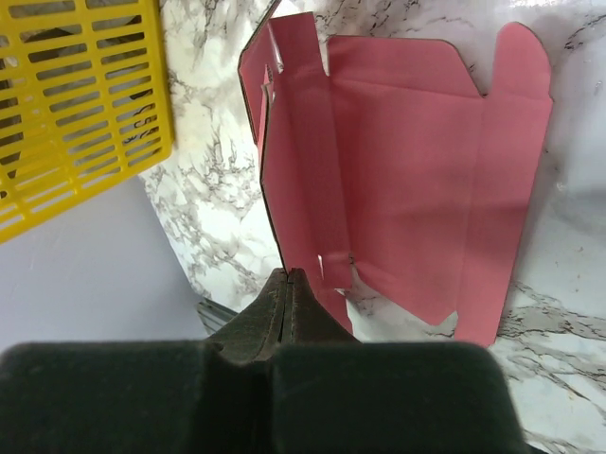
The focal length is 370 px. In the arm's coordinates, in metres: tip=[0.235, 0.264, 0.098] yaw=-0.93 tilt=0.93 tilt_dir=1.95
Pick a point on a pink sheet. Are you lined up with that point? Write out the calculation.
Pink sheet: at (399, 170)
Spot straight below the gripper: (419, 205)
Gap right in the image ≈ -0.015 m
Gap up in the image ≈ 0.014 m
Image right, in the arm's axes = (cos(yaw), sin(yaw)) = (cos(-0.93), sin(-0.93)) = (0.598, -0.802)
Image up, in the arm's axes = (-sin(yaw), cos(yaw)) = (0.802, 0.598)
Move = gap right × image right + gap up × image up = -0.015 × (0.598, -0.802) + 0.014 × (0.802, 0.598) = (0.002, 0.020) m
New position = tip + move = (0.235, 0.264) + (0.002, 0.020) = (0.237, 0.284) m
Distance to move = √(0.002² + 0.020²) = 0.02010 m
Lined up (within 0.02 m)? 0.02010 ≥ 0.02, so no
